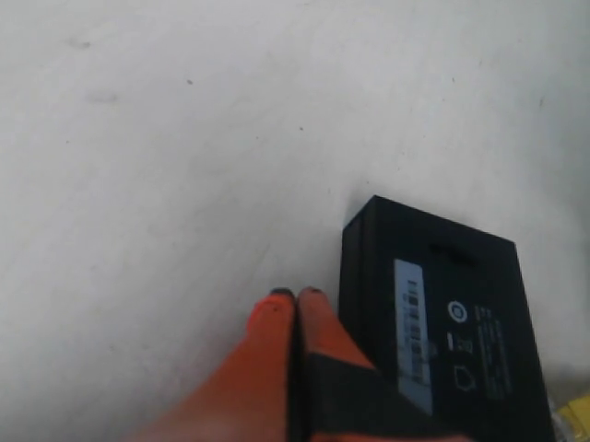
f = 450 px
Query: Estimate the straight-line distance from the gripper tips to the black network box at x=433, y=308. Measure in metres. No need to be exact.
Result: 0.04
